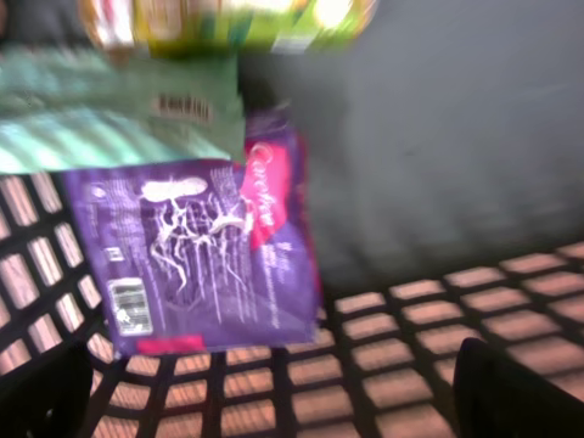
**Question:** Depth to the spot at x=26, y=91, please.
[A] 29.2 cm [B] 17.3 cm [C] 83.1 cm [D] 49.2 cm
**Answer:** B

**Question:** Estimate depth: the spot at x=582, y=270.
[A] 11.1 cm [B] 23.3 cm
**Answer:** B

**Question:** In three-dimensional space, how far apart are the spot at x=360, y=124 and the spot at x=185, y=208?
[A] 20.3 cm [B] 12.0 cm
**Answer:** B

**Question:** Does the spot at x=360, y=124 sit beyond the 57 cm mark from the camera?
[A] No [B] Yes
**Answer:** A

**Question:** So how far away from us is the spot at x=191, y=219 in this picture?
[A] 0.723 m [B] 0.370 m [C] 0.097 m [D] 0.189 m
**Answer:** D

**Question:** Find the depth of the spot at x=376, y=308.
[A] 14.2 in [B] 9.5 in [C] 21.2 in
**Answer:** B

